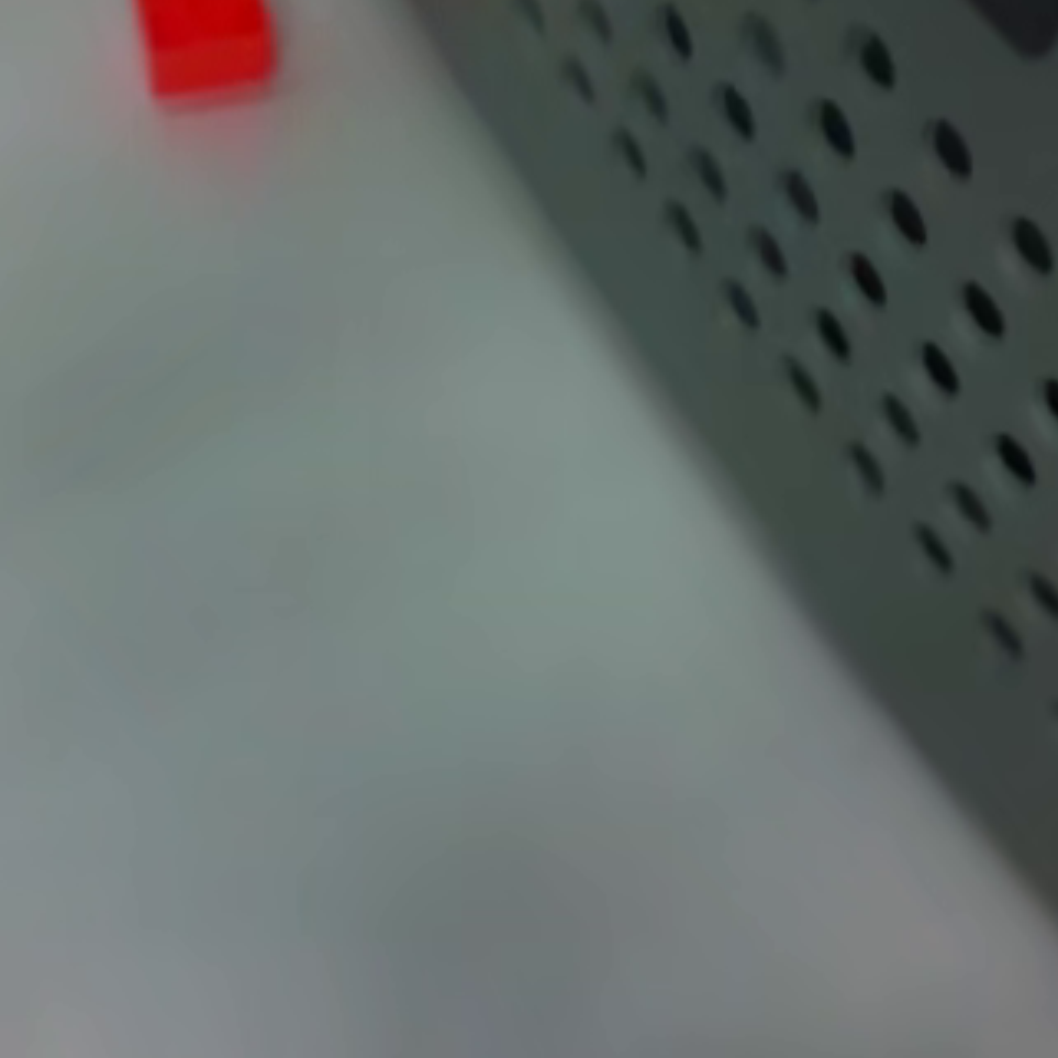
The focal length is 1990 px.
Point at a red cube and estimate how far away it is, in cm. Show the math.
Pixel: (196, 18)
Edges: (140, 34), (271, 13)
Apparent size = √((271 − 140)² + (34 − 13)²) = 133 px
True size ≈ 1.6 cm
Depth = focal length × true size ÷ apparent size = 1990 × 1.6 ÷ 133 = 23.9 cm
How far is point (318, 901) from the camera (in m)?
0.211
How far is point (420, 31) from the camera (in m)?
0.248
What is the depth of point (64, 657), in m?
0.221
